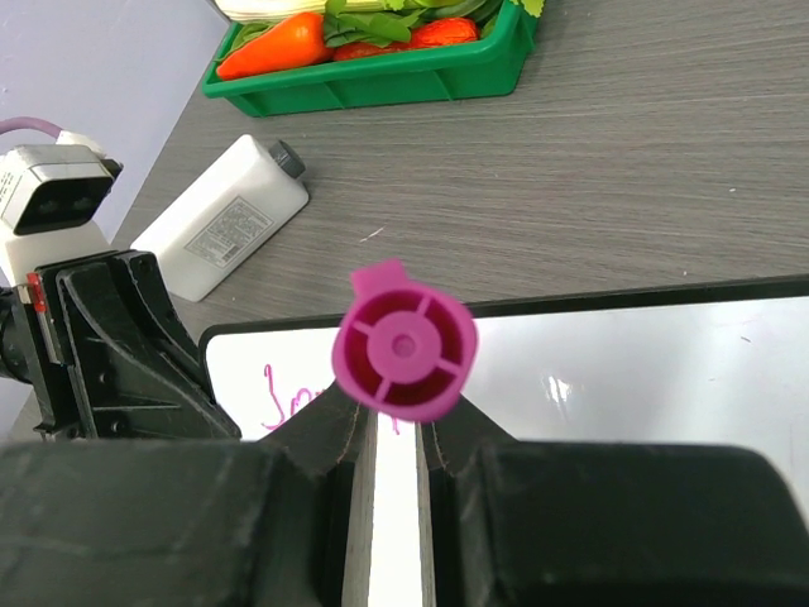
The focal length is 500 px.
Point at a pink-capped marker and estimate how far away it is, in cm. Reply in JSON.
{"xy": [406, 344], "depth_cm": 6.8}
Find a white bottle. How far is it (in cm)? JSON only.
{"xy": [248, 192], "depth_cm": 43.4}
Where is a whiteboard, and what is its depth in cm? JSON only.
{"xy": [709, 373], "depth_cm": 14.3}
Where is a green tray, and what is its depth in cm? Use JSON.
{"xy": [484, 68], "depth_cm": 37.1}
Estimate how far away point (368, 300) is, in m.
0.068
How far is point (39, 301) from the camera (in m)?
0.248
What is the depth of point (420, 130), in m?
0.434
